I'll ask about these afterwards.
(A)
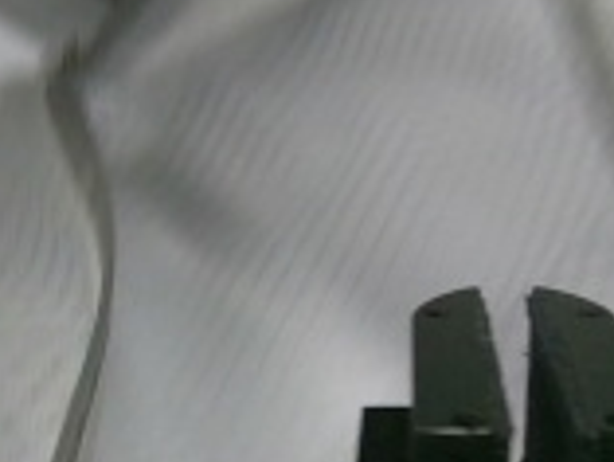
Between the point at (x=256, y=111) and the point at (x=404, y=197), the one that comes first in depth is the point at (x=404, y=197).
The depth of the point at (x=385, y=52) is 25 centimetres.
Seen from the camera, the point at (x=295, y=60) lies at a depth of 26 centimetres.
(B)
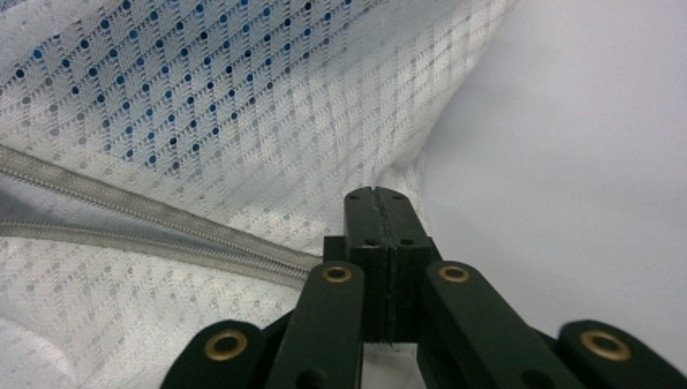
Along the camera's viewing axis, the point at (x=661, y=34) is 16 centimetres out.
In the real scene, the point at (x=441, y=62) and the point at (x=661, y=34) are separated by 12 centimetres, point to point.
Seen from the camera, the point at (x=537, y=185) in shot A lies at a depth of 20 centimetres.
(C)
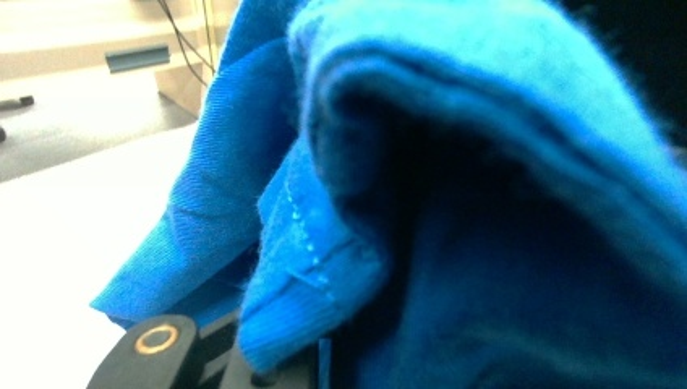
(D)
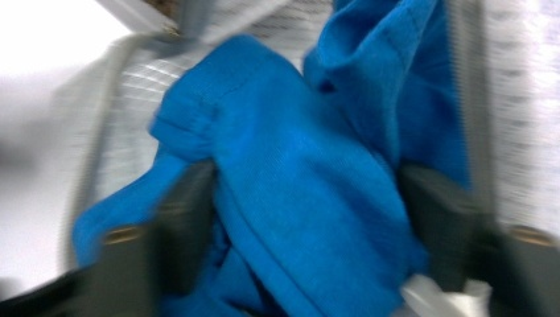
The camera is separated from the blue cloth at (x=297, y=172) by 8 centimetres.
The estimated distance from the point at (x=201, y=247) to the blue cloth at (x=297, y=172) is 3 centimetres.
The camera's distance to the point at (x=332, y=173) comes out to 8 centimetres.
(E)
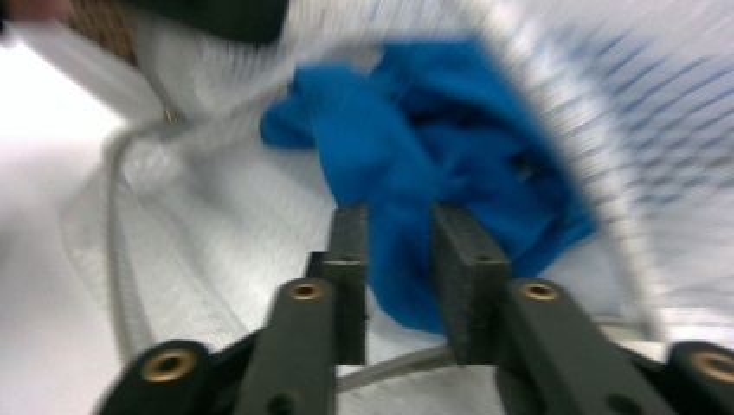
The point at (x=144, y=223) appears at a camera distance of 17 centimetres.
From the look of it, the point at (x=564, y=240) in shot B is 11 centimetres from the camera.
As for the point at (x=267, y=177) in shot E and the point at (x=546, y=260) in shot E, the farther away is the point at (x=267, y=177) in shot E.
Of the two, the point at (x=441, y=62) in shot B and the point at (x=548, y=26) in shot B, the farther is the point at (x=548, y=26) in shot B.
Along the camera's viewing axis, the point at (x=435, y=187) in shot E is 11 centimetres out.
